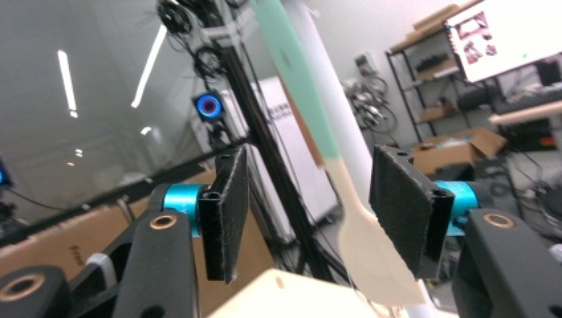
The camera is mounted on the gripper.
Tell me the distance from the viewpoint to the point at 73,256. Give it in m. About 1.615 m
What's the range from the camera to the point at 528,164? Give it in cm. About 207.4 cm
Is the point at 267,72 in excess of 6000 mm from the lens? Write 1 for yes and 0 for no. 0
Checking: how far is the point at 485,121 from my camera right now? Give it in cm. About 259.9 cm
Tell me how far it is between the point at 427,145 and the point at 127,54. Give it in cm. About 289.3 cm
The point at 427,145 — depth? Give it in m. About 2.679 m
